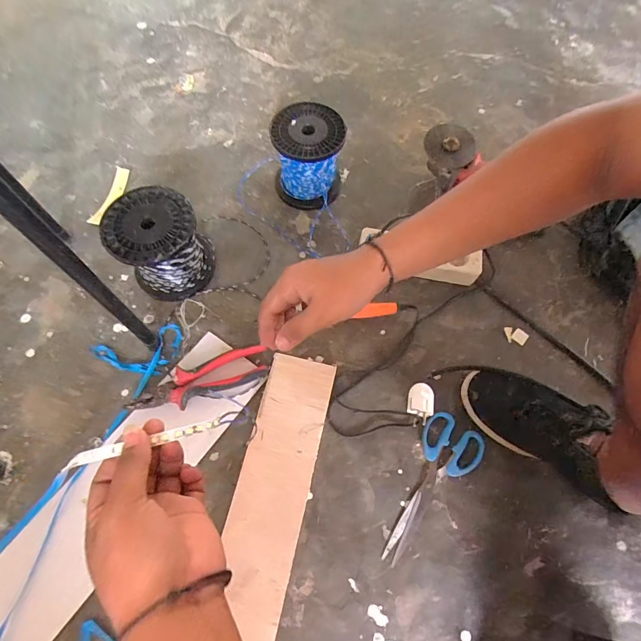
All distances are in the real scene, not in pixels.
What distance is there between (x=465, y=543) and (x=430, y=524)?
50 mm

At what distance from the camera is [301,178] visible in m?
0.633

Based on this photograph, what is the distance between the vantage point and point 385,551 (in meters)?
0.481

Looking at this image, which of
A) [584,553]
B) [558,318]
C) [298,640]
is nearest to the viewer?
[298,640]

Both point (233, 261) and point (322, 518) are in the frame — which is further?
point (233, 261)

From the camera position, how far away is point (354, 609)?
458 mm

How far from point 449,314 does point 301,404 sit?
282mm

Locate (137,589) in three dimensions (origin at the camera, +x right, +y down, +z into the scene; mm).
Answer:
(-98, 145, 202)

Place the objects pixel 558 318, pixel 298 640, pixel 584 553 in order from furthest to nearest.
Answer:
pixel 558 318 > pixel 584 553 > pixel 298 640

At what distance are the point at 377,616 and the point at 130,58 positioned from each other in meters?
1.123

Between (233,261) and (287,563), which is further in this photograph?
(233,261)

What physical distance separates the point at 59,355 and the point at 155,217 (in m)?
0.260

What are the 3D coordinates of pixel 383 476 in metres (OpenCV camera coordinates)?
(0.087, 0.215, 0.519)

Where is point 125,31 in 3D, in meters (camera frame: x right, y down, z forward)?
(-0.452, -0.670, 0.869)

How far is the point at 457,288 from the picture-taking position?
0.628 m

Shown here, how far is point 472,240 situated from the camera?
353 millimetres

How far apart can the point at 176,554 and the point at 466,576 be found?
0.418m

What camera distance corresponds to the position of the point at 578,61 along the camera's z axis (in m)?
0.908

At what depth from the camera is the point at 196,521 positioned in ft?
0.859

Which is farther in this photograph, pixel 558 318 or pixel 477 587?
pixel 558 318

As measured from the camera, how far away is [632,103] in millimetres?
290

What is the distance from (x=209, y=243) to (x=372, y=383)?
35.8 cm

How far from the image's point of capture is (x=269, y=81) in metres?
0.812
